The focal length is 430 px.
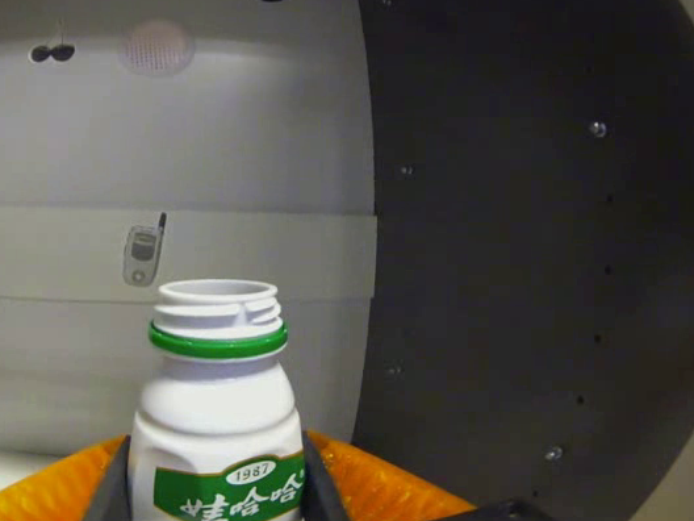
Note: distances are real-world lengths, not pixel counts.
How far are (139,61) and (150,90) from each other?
0.031 meters

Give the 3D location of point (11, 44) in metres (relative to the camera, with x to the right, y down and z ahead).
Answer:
(-0.248, -0.199, 0.209)

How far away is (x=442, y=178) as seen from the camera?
0.275 metres

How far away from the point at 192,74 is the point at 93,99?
0.081 m

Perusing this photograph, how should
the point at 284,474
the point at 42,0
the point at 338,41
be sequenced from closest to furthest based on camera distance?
the point at 284,474, the point at 42,0, the point at 338,41

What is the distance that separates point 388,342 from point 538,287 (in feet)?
0.535

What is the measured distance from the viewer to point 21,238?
0.234 m

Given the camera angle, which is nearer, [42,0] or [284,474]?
[284,474]

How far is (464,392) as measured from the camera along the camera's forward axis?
245 millimetres

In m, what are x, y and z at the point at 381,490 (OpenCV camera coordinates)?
(0.015, 0.073, 0.104)

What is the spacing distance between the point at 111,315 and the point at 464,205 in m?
0.260

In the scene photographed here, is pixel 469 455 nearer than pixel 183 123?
Yes

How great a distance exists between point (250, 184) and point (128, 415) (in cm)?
23.3

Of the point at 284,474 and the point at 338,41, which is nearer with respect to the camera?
the point at 284,474

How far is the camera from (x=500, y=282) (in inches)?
8.90

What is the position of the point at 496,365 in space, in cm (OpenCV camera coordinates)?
(8.8, 6.5, 22.3)

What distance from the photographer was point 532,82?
0.188 meters

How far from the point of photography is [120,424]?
0.282m

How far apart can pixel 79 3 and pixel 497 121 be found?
331 mm

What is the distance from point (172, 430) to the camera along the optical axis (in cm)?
9.8

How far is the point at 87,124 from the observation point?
0.249 metres

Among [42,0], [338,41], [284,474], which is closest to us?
[284,474]

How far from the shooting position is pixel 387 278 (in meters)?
0.345
